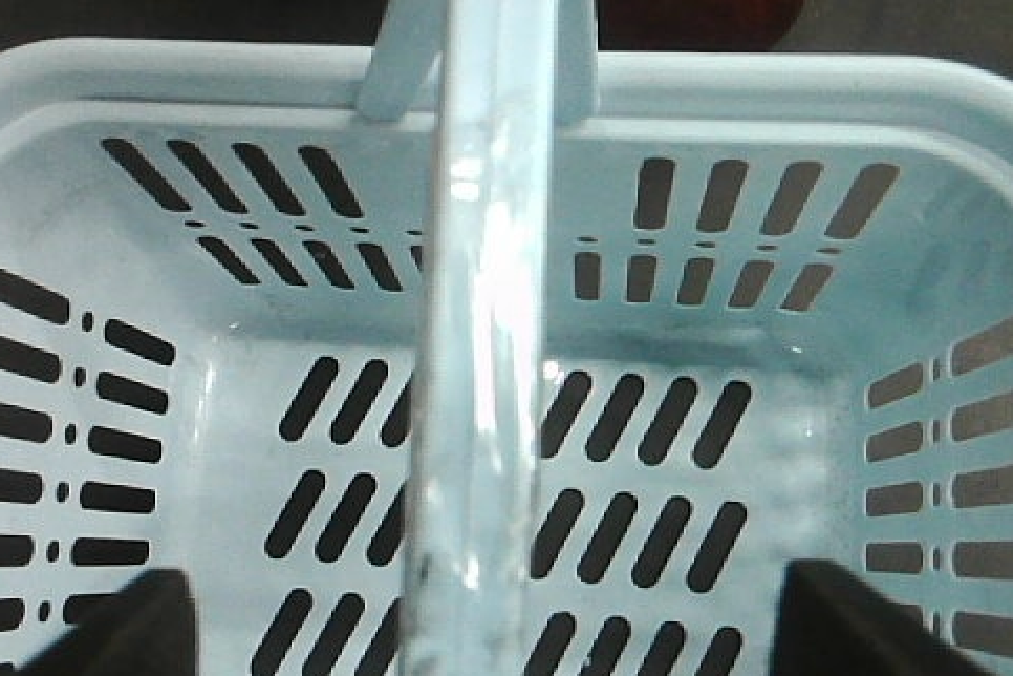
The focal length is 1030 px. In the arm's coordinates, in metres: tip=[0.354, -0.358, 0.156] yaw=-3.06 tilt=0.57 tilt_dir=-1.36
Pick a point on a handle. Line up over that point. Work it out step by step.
Handle: pixel (479, 368)
Spot straight below the gripper: (491, 645)
Error right in the image ≈ -0.001 m
Error up in the image ≈ 0.029 m
Image right, in the arm's axes = (cos(yaw), sin(yaw)) = (cos(-3.06), sin(-3.06)) = (-0.997, -0.082)
Image up, in the arm's axes = (-sin(yaw), cos(yaw)) = (0.082, -0.997)
Move = error right × image right + error up × image up = -0.001 × (-0.997, -0.082) + 0.029 × (0.082, -0.997) = (0.003, -0.029) m
New position = tip + move = (0.354, -0.358) + (0.003, -0.029) = (0.357, -0.387) m
Length of the move = √(0.003² + (-0.029)²) = 0.029 m
Lined up to begin with (within 0.02 m)? 0.029 ≥ 0.02, so no
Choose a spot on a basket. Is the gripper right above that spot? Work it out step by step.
Basket: pixel (842, 294)
Spot straight below the gripper: (491, 645)
Error right in the image ≈ 0.089 m
Error up in the image ≈ 0.088 m
Image right, in the arm's axes = (cos(yaw), sin(yaw)) = (cos(-3.06), sin(-3.06)) = (-0.997, -0.082)
Image up, in the arm's axes = (-sin(yaw), cos(yaw)) = (0.082, -0.997)
Move = error right × image right + error up × image up = 0.089 × (-0.997, -0.082) + 0.088 × (0.082, -0.997) = (-0.082, -0.095) m
New position = tip + move = (0.354, -0.358) + (-0.082, -0.095) = (0.272, -0.453) m
Length of the move = √((-0.082)² + (-0.095)²) = 0.125 m
Lined up (within 0.02 m)? 0.125 ≥ 0.02, so no
